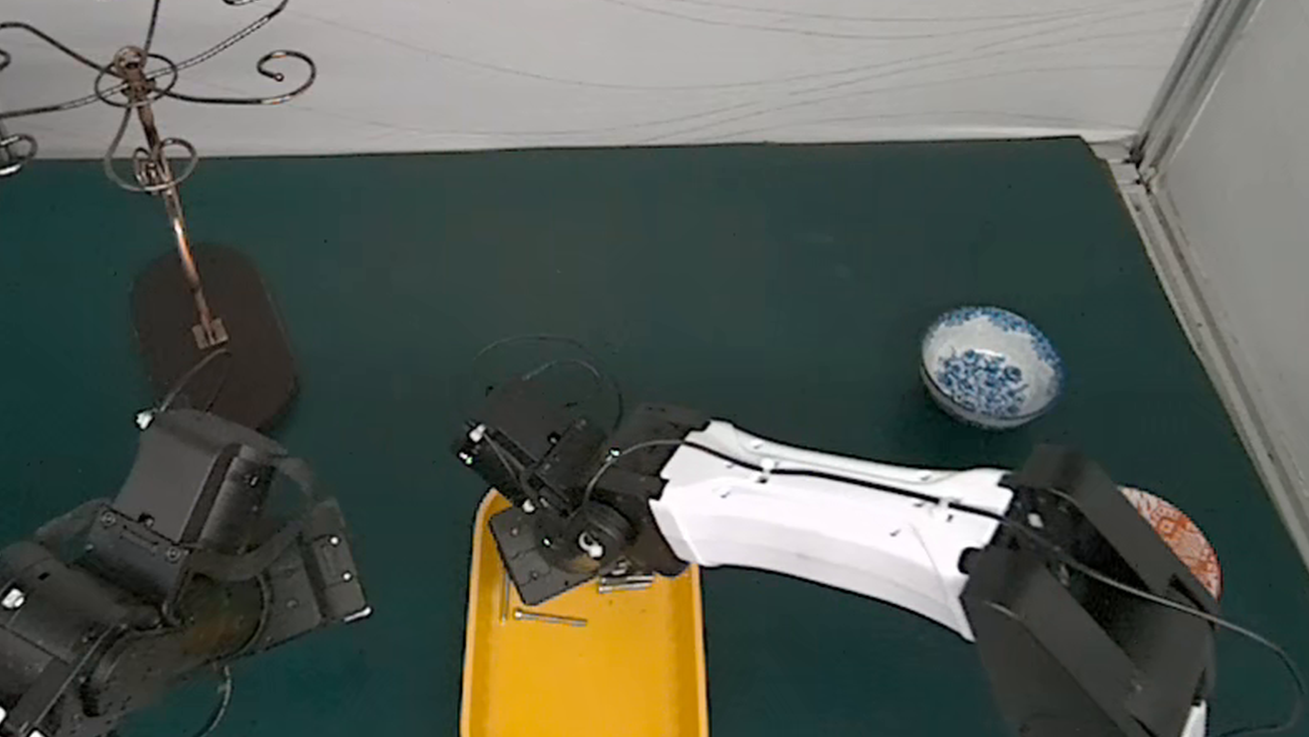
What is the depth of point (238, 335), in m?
1.072
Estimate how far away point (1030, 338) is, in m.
1.039
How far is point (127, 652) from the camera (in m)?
0.498
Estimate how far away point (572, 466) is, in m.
0.712
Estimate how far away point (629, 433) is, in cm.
68.1
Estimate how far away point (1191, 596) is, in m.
0.533
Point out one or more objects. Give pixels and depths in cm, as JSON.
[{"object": "blue white patterned bowl", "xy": [993, 368], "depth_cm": 105.9}, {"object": "bronze hook stand", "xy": [215, 338], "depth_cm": 107.2}]
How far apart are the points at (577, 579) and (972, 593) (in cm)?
36.2
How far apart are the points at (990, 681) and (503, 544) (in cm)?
37.3
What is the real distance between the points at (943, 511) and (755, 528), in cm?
9.3
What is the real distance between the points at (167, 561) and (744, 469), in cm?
28.0
